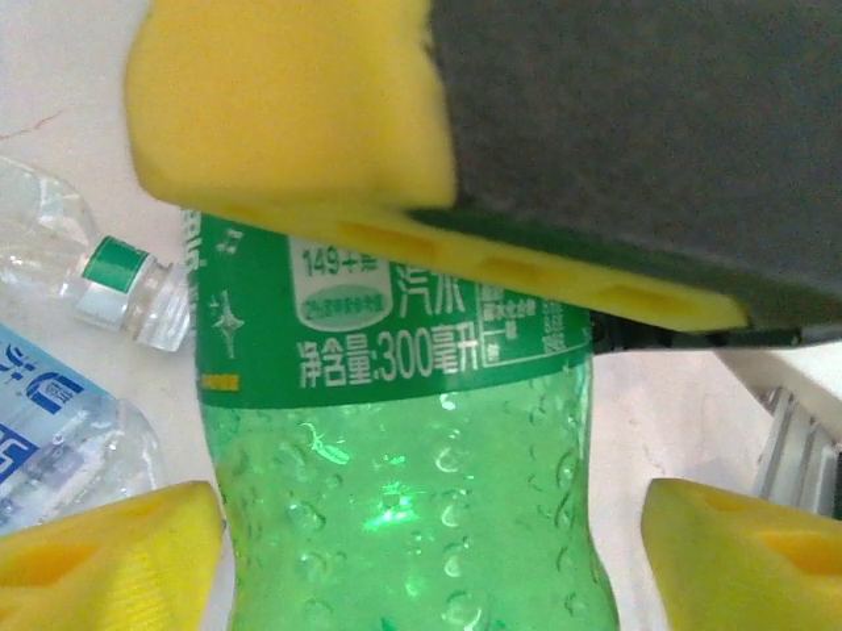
<question>The green bottle is fixed in place; which horizontal direction should the green label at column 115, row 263 be shifted to reach it?</question>
<answer>right</answer>
<question>If the robot picked up the green bottle, which way would it have to carry it in the image to reach the green label, down or up?</question>
<answer>up</answer>
<question>If the robot picked up the green bottle and set it down at the green label, would the object move farther from the camera or closer to the camera?</question>
<answer>farther</answer>
